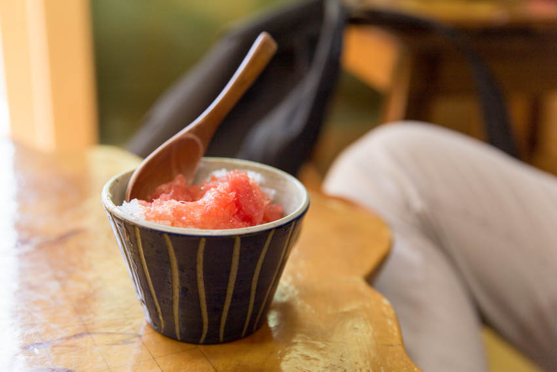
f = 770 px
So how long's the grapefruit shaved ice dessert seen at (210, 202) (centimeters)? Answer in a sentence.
At its longest, the grapefruit shaved ice dessert seen at (210, 202) measures roughly 9.4cm.
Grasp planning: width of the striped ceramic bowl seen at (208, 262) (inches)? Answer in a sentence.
Edge to edge, the striped ceramic bowl seen at (208, 262) spans 4.1in.
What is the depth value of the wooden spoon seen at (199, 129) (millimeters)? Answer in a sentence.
The camera sees the wooden spoon seen at (199, 129) at a depth of 491mm.
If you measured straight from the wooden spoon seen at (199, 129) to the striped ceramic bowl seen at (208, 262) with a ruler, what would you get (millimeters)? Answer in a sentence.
As the crow flies, the wooden spoon seen at (199, 129) to the striped ceramic bowl seen at (208, 262) is 103mm.
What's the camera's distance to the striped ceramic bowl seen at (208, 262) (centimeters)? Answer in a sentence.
The striped ceramic bowl seen at (208, 262) sits 42.4cm from the camera.
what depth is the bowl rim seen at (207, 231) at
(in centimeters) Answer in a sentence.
In camera coordinates, the bowl rim seen at (207, 231) has a depth of 41.4cm.
